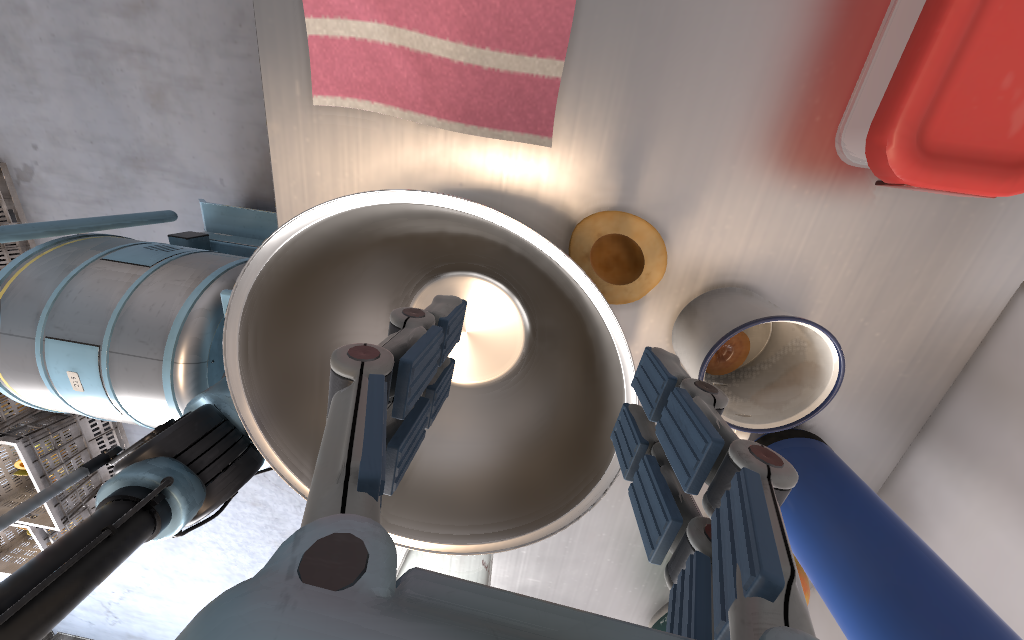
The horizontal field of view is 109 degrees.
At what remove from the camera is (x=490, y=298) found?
327 mm

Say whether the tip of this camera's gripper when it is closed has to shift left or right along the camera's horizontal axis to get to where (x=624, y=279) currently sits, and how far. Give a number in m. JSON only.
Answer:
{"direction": "right", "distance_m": 0.074}

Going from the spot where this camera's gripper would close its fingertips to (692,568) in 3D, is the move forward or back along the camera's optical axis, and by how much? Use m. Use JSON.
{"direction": "back", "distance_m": 0.053}

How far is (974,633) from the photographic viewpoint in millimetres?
189

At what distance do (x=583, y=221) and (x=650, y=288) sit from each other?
0.07 meters

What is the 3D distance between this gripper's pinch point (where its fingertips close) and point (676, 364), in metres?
0.05

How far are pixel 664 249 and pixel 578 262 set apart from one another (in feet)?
0.20

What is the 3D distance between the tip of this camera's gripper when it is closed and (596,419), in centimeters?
13.5

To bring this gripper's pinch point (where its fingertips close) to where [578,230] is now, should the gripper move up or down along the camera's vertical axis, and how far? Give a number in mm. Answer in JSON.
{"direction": "up", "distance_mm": 92}

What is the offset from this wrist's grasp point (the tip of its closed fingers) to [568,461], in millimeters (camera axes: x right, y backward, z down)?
(31, -133, 80)

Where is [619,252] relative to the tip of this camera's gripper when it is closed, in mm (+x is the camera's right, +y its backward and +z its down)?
(71, -135, -80)

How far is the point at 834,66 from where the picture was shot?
0.24 metres

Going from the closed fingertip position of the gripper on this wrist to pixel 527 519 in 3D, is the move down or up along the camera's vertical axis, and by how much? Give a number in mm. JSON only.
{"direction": "down", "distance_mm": 120}

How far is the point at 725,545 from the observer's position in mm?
76

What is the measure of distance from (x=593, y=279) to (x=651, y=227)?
54mm

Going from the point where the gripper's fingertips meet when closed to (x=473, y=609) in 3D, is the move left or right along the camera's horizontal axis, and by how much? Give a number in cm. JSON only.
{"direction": "left", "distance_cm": 1.7}

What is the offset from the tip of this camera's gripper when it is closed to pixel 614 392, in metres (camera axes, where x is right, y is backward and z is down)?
(0.054, -0.087, 0.018)

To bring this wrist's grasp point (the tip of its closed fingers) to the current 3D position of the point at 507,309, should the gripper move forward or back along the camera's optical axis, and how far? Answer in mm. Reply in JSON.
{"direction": "forward", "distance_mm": 183}

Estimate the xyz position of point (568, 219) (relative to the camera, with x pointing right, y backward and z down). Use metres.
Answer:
(0.046, -0.296, -0.081)

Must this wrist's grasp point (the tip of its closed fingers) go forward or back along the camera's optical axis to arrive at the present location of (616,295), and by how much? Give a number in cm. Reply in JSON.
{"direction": "forward", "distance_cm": 13.2}
